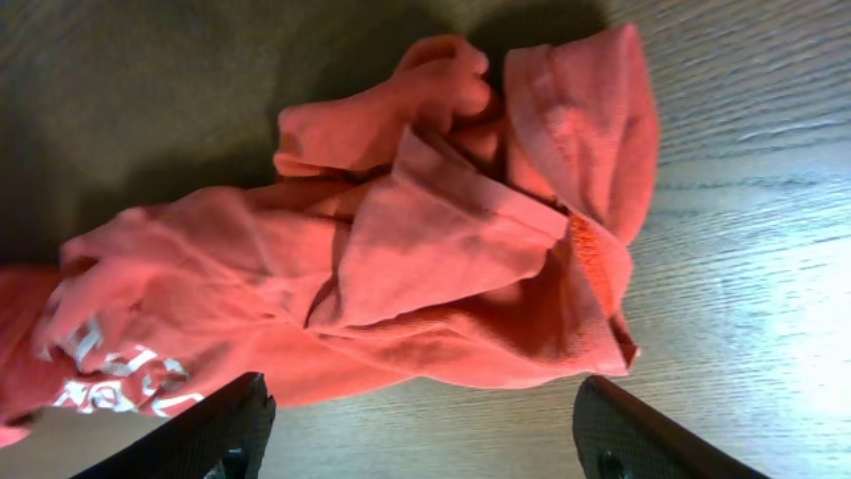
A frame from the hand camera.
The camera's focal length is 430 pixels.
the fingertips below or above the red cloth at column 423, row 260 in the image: Below.
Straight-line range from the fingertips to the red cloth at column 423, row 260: 6.6 cm.
